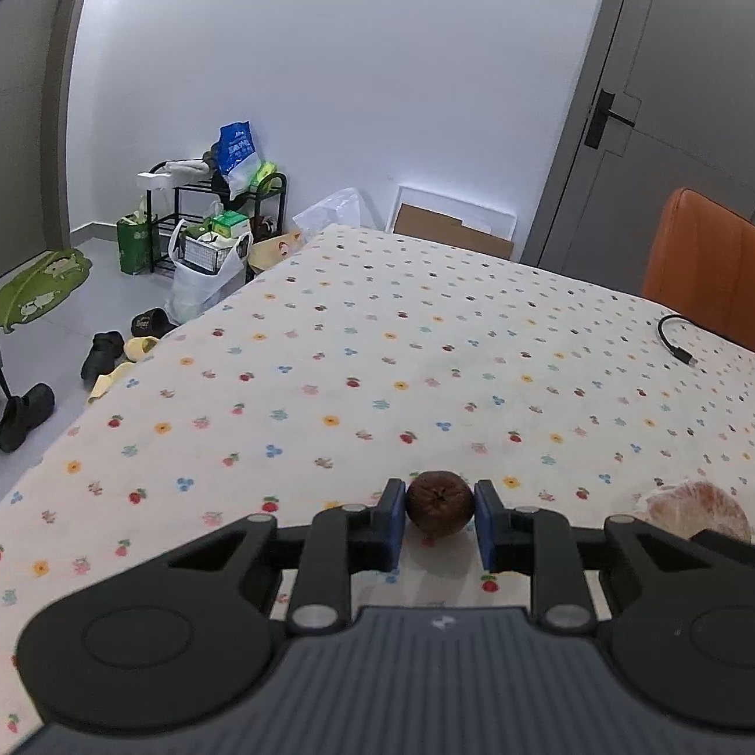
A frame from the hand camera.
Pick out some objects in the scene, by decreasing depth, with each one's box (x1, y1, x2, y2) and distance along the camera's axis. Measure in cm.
1. brown cardboard box: [393, 204, 513, 259]; 150.1 cm
2. black metal rack: [146, 161, 287, 275]; 146.6 cm
3. brown cardboard box: [249, 223, 304, 272]; 143.2 cm
4. white plastic bag: [293, 188, 362, 243]; 137.3 cm
5. white plastic bag: [166, 220, 252, 324]; 131.8 cm
6. blue plastic bag: [217, 122, 261, 199]; 131.7 cm
7. black shoe: [131, 308, 177, 339]; 127.8 cm
8. black shoe: [81, 332, 124, 390]; 109.4 cm

